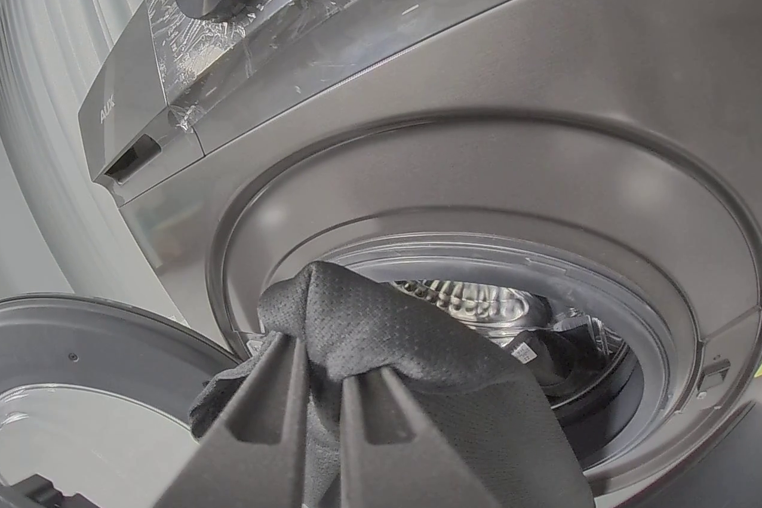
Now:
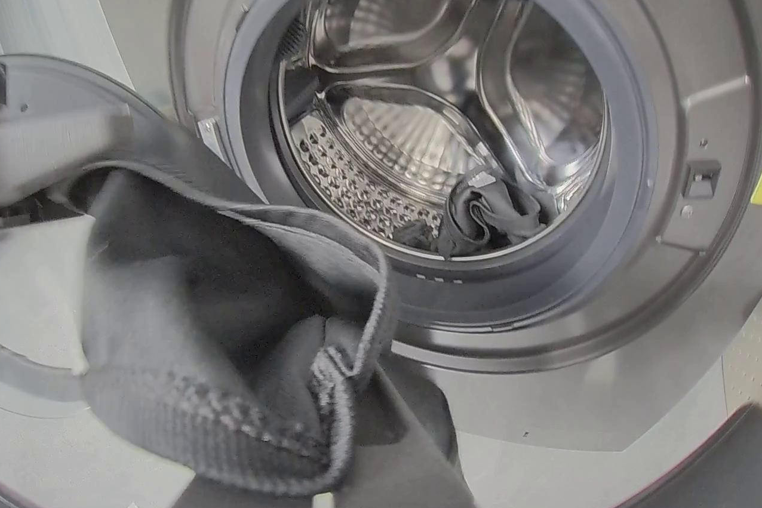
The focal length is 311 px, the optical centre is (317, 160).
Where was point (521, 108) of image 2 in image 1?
hidden
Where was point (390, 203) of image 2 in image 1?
hidden
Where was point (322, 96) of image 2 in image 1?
hidden
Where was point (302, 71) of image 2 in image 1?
hidden
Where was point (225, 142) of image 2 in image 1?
hidden
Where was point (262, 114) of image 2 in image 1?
hidden
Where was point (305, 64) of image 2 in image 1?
hidden
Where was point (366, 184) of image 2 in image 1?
hidden
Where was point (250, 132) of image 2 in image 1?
hidden
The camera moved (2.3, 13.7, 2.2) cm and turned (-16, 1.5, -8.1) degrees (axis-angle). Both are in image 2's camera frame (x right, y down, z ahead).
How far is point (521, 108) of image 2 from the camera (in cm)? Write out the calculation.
Same point in image 1: hidden, so can't triangulate
Estimated depth ≈ 40.5 cm
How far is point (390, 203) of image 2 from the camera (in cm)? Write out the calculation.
Same point in image 1: hidden, so can't triangulate
Estimated depth ≈ 55.1 cm
